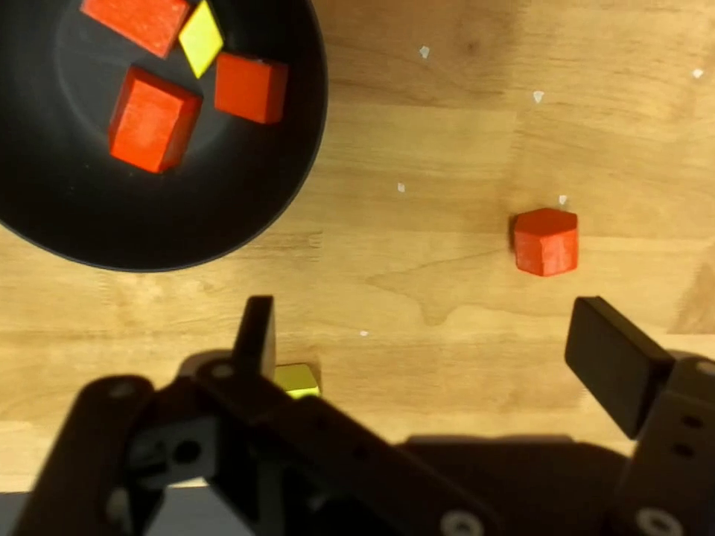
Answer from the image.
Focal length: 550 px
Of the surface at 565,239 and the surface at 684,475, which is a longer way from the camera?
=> the surface at 565,239
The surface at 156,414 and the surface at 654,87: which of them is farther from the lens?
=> the surface at 654,87
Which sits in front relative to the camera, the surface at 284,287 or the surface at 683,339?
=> the surface at 284,287
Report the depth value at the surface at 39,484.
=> 80 mm
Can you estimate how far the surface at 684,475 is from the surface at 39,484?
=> 95 mm
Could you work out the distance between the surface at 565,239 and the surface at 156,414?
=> 277 mm
